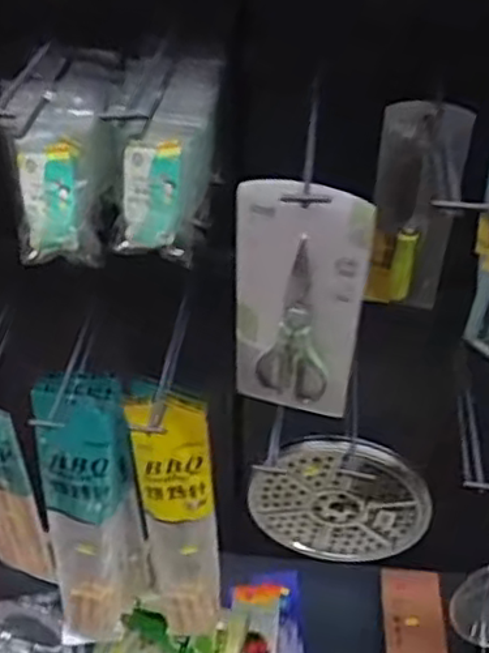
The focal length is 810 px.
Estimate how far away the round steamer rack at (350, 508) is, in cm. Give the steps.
Edges: (246, 499), (432, 501)
Real span ≈ 23.0 cm
Span in pixels = √((432 - 246)² + (501 - 499)²) = 186 px
Depth = focal length · real span / span in pixels = 810 · 23.0 / 186 = 100.2 cm
